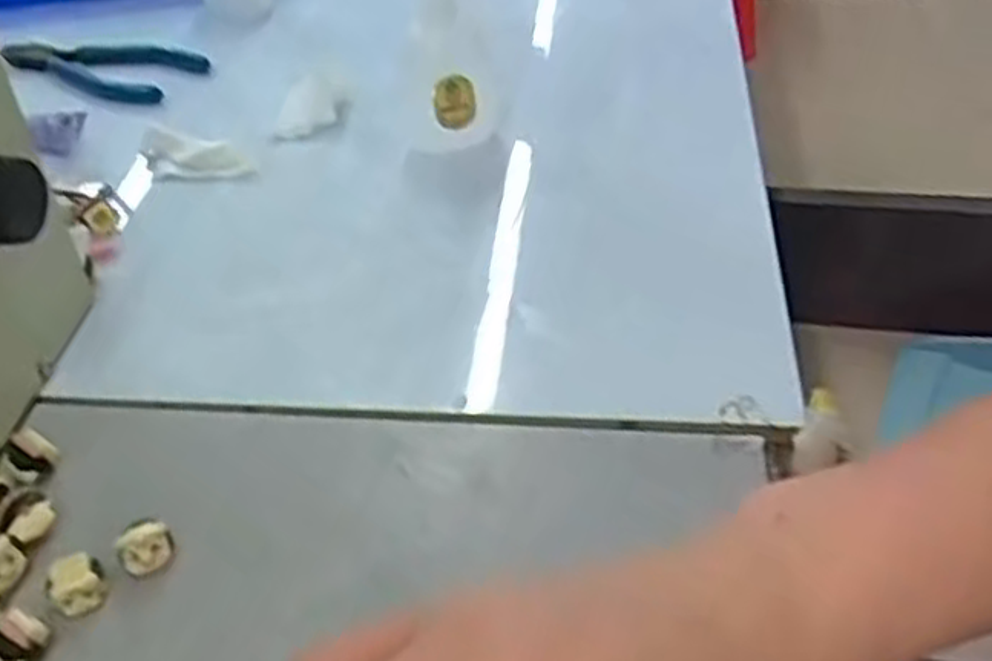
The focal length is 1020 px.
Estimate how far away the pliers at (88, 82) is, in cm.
57.4
